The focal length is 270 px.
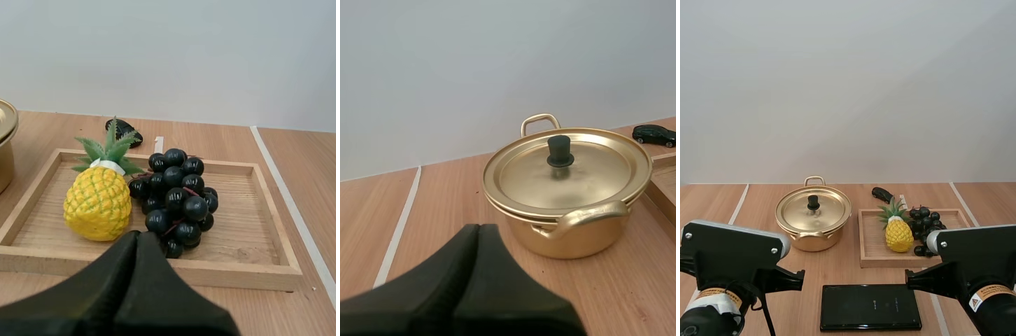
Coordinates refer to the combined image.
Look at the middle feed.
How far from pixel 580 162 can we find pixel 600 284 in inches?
4.55

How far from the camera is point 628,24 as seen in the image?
406 millimetres

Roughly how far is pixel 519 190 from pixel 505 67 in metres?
0.243

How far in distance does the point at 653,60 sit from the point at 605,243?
1.111 ft

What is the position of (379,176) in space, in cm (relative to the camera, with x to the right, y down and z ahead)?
(-23.6, 1.6, 49.9)

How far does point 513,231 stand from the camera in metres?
0.281

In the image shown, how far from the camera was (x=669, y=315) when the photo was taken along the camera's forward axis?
20.9 cm

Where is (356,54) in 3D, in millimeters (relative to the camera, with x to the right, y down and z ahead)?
(-224, -168, 400)

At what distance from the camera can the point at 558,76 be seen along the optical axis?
439 mm

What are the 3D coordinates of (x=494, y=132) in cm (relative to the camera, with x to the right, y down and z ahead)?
(-2.4, -6.4, 48.2)

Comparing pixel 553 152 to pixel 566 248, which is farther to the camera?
pixel 553 152

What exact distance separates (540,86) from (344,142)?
0.350 meters

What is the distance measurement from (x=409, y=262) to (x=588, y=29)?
40.3cm

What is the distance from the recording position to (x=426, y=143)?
0.484 m

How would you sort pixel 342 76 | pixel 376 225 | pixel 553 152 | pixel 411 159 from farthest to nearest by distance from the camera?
pixel 411 159, pixel 342 76, pixel 376 225, pixel 553 152

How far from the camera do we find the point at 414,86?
1.413 feet

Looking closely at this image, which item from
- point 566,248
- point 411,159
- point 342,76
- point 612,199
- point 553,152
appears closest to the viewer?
point 612,199

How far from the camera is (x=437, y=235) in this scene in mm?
336

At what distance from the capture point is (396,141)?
1.568 feet

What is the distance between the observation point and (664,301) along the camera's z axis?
0.714ft

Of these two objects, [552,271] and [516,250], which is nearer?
[552,271]

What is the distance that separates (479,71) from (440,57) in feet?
0.203

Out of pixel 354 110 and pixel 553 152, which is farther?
pixel 354 110
